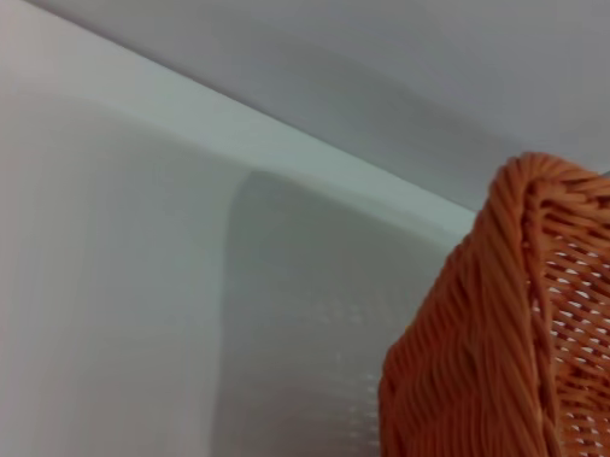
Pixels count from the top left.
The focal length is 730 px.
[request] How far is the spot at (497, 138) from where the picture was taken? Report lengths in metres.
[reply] 0.359 m
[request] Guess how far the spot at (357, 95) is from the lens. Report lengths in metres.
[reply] 0.322 m
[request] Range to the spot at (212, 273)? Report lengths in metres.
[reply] 0.262 m
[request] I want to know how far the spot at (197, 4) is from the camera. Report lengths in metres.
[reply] 0.271 m
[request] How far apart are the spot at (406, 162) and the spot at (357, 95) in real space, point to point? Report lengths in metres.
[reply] 0.061 m
